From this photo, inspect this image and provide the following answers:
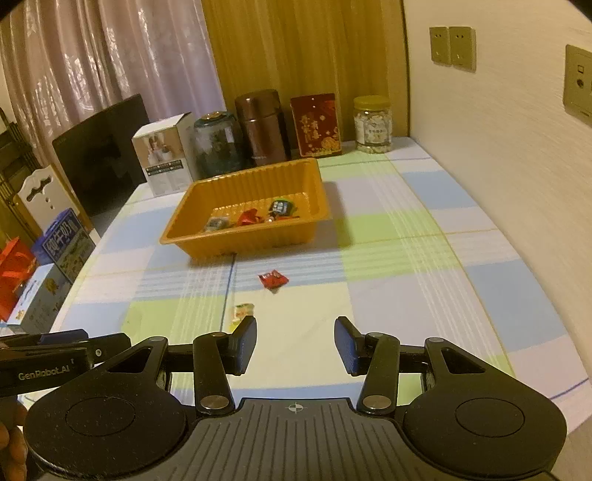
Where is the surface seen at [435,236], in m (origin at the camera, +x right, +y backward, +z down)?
(0.224, -0.405, -0.031)

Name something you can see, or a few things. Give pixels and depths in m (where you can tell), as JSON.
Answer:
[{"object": "orange plastic tray", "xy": [185, 218], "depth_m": 0.485}, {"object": "red wrapped candy", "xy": [273, 279], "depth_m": 0.383}, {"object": "yellow-green wrapped candy", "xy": [242, 312]}]

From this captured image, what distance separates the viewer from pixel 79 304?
0.414m

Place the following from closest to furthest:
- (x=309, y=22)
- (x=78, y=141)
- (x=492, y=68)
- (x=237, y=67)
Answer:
(x=492, y=68)
(x=309, y=22)
(x=237, y=67)
(x=78, y=141)

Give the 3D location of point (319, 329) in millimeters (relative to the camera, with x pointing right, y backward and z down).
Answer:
(28, -325, 88)

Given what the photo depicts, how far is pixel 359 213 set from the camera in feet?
1.580

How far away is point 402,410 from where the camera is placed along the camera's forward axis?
0.181ft

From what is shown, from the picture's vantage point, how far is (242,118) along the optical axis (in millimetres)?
600

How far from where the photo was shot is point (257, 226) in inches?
15.39

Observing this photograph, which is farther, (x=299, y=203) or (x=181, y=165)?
(x=181, y=165)

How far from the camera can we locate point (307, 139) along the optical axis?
635mm

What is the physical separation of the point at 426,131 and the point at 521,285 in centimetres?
48.2

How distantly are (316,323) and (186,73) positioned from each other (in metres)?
1.564

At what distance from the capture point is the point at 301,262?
0.415m

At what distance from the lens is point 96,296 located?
425 mm

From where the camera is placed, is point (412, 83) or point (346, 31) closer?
point (346, 31)

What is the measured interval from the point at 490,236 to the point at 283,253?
1.152 feet

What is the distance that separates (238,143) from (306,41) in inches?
12.66
